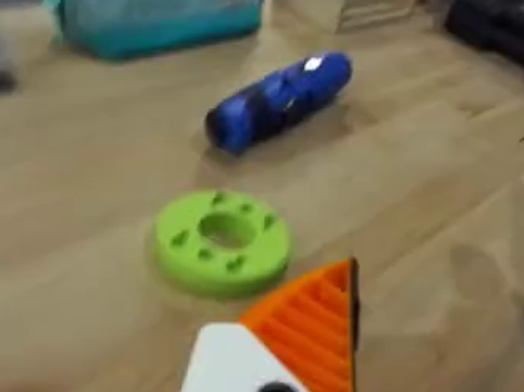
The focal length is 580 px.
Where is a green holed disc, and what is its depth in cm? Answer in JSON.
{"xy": [220, 231], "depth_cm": 40.5}
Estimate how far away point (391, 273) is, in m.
0.434
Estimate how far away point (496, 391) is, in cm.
38.2
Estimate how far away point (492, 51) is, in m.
0.861
